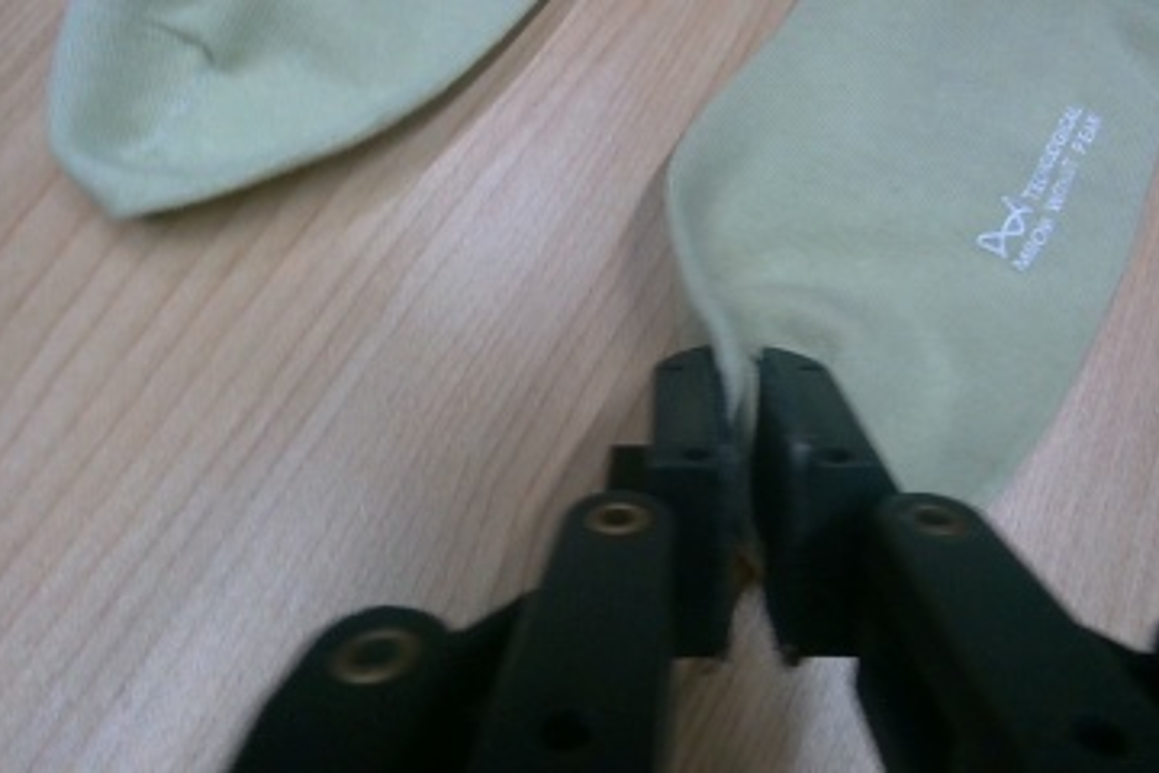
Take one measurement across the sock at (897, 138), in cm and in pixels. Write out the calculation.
Actual size ≈ 7.4 cm
Endpoints: (754, 58), (1122, 263)
Size in the image = √((1122 − 754)² + (263 − 58)²) = 421 px
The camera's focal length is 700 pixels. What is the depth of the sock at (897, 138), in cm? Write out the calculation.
Depth = focal length × actual size / size in the image = 700 × 7.4 / 421 = 12.3 cm
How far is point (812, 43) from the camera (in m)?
0.13
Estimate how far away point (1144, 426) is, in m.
0.12
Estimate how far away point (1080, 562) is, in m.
0.11
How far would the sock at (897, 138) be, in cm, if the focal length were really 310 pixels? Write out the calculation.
Depth = focal length × actual size / size in the image = 310 × 7.4 / 421 = 5.4 cm
